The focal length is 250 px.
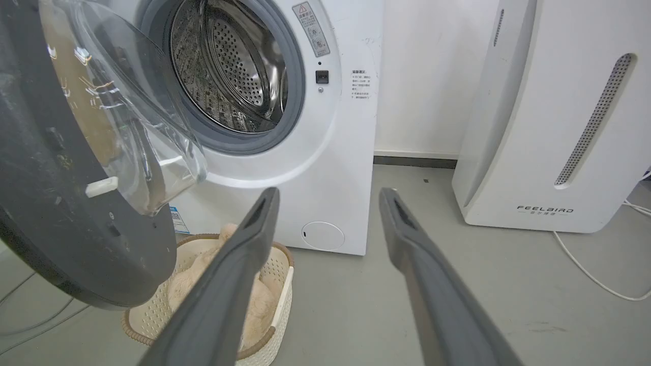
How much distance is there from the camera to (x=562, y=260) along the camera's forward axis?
0.647 metres

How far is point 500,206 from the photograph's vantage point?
690 millimetres

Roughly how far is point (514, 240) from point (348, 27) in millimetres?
744

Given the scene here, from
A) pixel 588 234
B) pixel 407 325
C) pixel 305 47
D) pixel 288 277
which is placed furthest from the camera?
pixel 588 234

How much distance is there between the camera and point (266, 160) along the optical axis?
55.8 centimetres

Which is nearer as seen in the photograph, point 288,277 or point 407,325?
point 288,277

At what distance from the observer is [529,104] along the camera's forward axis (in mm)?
513

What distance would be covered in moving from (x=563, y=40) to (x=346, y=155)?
0.453 metres

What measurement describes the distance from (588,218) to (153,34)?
1141mm

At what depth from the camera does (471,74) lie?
81.6 cm

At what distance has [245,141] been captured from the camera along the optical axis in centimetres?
55.6

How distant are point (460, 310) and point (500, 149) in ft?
2.210

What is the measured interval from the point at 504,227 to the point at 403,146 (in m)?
0.453

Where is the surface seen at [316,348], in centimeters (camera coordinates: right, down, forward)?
(-1.5, 35.1, 51.2)

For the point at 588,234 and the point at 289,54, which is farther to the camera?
the point at 588,234

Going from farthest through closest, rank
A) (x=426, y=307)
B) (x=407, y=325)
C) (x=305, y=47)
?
(x=407, y=325)
(x=305, y=47)
(x=426, y=307)

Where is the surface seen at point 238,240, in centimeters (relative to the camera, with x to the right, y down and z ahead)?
(-2.8, 2.0, 8.1)

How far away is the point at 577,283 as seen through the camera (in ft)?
1.928

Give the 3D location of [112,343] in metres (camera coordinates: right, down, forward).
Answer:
(-0.474, 0.368, 0.531)

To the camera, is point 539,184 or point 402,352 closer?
point 402,352

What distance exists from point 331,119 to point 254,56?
0.466 meters

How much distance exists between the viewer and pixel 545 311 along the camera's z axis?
542mm

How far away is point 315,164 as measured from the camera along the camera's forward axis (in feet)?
1.702
